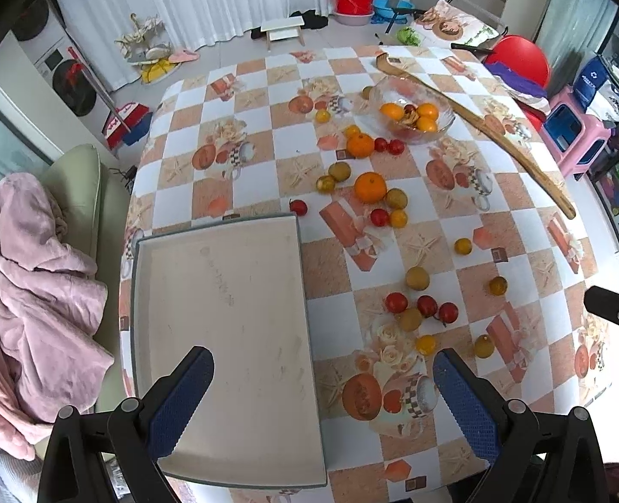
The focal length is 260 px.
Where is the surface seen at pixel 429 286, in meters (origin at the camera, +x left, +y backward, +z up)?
(-0.134, -0.275, -0.038)

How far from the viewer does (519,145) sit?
0.334 m

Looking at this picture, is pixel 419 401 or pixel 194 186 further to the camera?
pixel 194 186

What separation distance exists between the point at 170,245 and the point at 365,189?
0.251 m

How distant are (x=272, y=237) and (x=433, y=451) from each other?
1.025 ft

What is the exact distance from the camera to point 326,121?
0.369 meters

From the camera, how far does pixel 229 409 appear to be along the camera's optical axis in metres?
0.244

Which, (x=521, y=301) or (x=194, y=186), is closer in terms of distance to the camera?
(x=521, y=301)

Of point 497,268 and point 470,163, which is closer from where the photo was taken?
point 497,268

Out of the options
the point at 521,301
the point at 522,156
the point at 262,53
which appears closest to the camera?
the point at 521,301

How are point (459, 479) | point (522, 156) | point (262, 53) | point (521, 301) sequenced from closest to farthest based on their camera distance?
point (459, 479)
point (521, 301)
point (522, 156)
point (262, 53)

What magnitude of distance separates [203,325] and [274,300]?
90 mm

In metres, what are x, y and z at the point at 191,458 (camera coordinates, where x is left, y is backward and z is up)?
(0.148, -0.223, -0.243)

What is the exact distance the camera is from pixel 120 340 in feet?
0.904

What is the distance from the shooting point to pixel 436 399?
0.230m

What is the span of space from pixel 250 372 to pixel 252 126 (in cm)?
35.2

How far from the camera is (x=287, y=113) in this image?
38.7 centimetres

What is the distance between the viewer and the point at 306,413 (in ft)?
0.784

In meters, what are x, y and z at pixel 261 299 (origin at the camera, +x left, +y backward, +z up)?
(0.053, -0.282, -0.052)

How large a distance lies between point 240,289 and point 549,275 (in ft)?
1.369

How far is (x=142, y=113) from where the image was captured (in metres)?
1.135

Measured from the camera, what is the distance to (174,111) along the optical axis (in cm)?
41.9

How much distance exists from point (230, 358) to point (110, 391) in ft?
1.840
